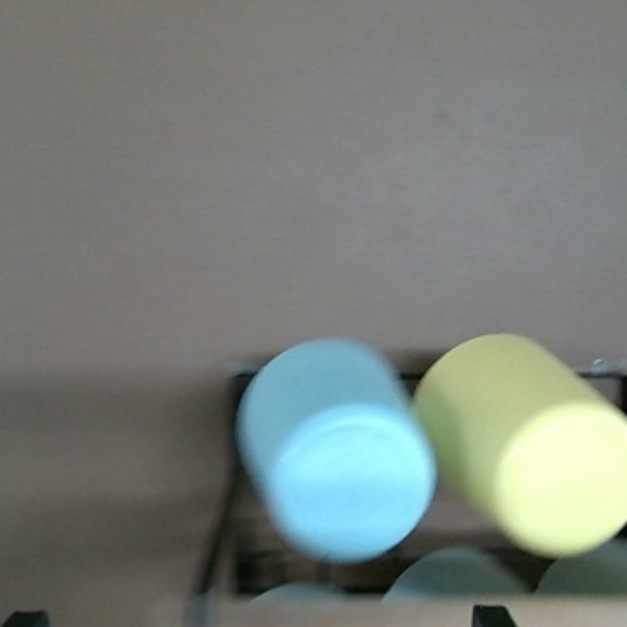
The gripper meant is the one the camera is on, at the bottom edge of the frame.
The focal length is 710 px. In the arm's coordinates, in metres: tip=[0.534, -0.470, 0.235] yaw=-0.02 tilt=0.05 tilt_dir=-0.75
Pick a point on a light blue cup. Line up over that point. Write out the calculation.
Light blue cup: pixel (338, 459)
Going straight down, the gripper lands at: (270, 508)
Offset right in the picture ≈ 0.023 m
Offset up in the picture ≈ 0.016 m
Picture right, in the arm's axes = (cos(yaw), sin(yaw)) = (cos(-0.02), sin(-0.02)) = (1.000, -0.020)
Picture up, in the arm's axes = (-sin(yaw), cos(yaw)) = (0.020, 1.000)
Move = offset right × picture right + offset up × picture up = 0.023 × (1.000, -0.020) + 0.016 × (0.020, 1.000) = (0.023, 0.016) m
New position = tip + move = (0.534, -0.470) + (0.023, 0.016) = (0.557, -0.454) m
Length of the move = √(0.023² + 0.016²) = 0.028 m
Lined up before the move (within 0.02 m)? 0.028 ≥ 0.02, so no
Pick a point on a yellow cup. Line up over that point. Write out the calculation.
Yellow cup: pixel (534, 446)
Going straight down, the gripper lands at: (270, 508)
Offset right in the picture ≈ 0.089 m
Offset up in the picture ≈ 0.019 m
Picture right, in the arm's axes = (cos(yaw), sin(yaw)) = (cos(-0.02), sin(-0.02)) = (1.000, -0.020)
Picture up, in the arm's axes = (-sin(yaw), cos(yaw)) = (0.020, 1.000)
Move = offset right × picture right + offset up × picture up = 0.089 × (1.000, -0.020) + 0.019 × (0.020, 1.000) = (0.089, 0.017) m
New position = tip + move = (0.534, -0.470) + (0.089, 0.017) = (0.623, -0.453) m
Length of the move = √(0.089² + 0.017²) = 0.091 m
Lined up before the move (within 0.02 m)? 0.091 ≥ 0.02, so no
